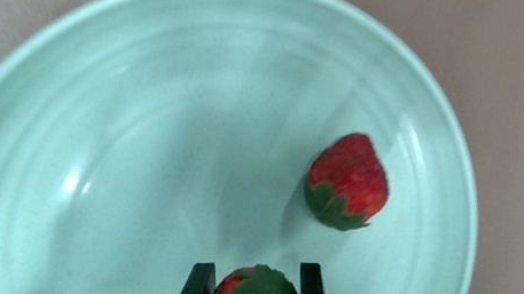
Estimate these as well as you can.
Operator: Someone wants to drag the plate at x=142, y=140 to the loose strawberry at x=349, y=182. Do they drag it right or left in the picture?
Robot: right
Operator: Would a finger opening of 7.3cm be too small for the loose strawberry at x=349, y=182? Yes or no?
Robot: no
